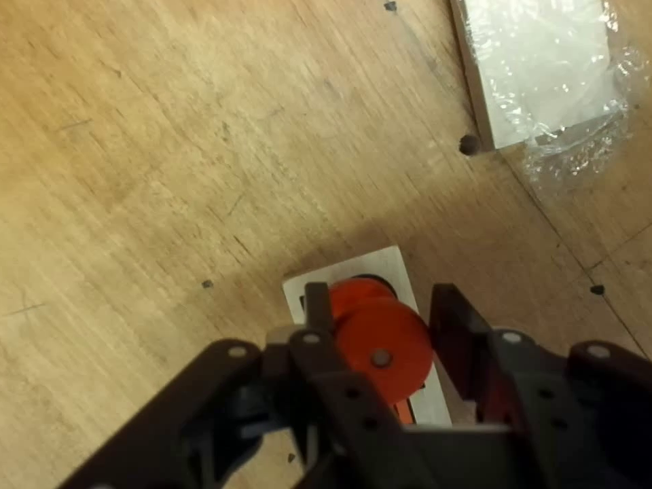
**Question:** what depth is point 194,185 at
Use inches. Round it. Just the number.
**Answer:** 9

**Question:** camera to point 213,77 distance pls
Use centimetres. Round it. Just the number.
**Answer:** 21

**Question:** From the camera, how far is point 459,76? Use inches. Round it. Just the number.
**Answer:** 9

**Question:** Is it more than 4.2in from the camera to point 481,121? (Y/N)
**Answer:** Y.

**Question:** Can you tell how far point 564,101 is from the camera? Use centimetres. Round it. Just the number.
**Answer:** 20

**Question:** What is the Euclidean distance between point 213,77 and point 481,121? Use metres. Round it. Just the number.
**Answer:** 0.12

